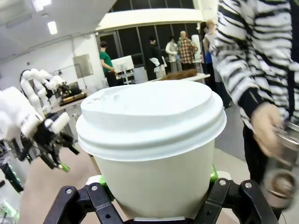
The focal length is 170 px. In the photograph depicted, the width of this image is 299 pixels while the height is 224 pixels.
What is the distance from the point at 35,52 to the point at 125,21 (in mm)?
3594

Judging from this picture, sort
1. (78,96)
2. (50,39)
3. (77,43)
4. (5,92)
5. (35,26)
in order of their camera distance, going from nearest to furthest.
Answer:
(5,92) → (78,96) → (35,26) → (50,39) → (77,43)

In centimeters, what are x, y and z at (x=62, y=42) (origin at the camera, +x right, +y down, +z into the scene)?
(-316.3, -266.0, 520.4)

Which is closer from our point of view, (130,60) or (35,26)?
(35,26)

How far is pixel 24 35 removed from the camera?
3.055m

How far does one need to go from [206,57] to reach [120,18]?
14.349 feet

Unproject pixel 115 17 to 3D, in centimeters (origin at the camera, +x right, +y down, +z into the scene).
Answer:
(-126.0, -368.8, 557.6)

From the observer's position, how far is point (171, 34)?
690.3 cm

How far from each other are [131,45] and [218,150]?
18.583 feet

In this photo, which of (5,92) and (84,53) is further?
(84,53)

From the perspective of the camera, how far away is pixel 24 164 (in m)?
1.813

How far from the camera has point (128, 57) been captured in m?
5.000

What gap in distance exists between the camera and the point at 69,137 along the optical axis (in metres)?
0.561

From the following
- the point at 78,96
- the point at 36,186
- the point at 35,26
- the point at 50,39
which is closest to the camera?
the point at 36,186

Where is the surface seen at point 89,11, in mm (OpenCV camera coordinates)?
(-1437, -2501, 3346)

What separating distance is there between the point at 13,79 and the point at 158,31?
610.5cm

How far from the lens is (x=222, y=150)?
1.944 metres

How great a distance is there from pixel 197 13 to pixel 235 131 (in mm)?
6982

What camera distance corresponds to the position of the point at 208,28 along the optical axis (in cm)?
258.8

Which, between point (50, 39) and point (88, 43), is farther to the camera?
point (88, 43)

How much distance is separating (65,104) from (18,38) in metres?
3.109

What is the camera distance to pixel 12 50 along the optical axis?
3.685 meters

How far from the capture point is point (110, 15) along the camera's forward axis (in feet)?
17.920
